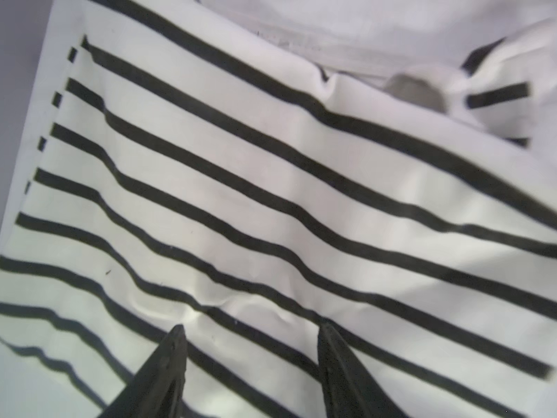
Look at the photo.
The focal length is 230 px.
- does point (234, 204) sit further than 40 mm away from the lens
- Yes.
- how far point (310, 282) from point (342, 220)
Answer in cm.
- About 2.6 cm apart.
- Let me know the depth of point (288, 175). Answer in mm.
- 90 mm.
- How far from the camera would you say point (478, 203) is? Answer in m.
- It's roughly 0.082 m from the lens.
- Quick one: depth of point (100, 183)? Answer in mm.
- That's 96 mm.
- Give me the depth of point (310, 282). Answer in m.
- 0.095 m.
